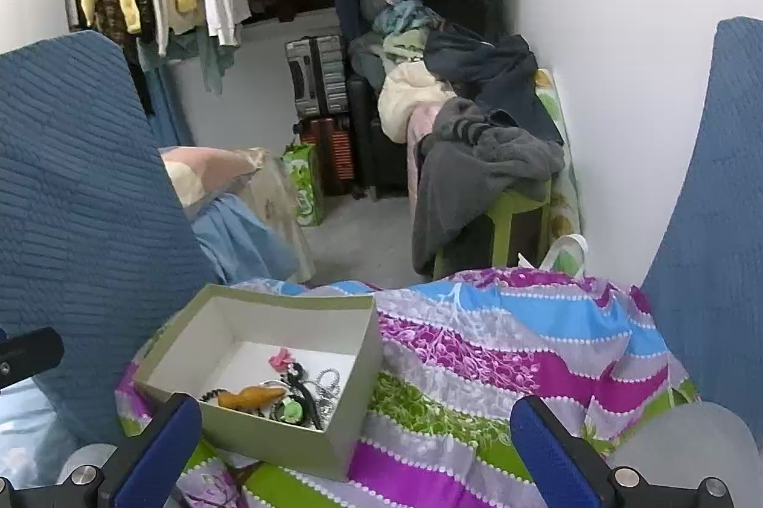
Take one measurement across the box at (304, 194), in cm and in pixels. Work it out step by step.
True span ≈ 36.7 cm
Edges: (297, 144), (309, 225)
Span in pixels = √((309 − 297)² + (225 − 144)²) = 82 px
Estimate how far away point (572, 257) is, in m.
0.722
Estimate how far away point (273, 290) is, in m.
0.583
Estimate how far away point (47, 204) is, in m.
0.295
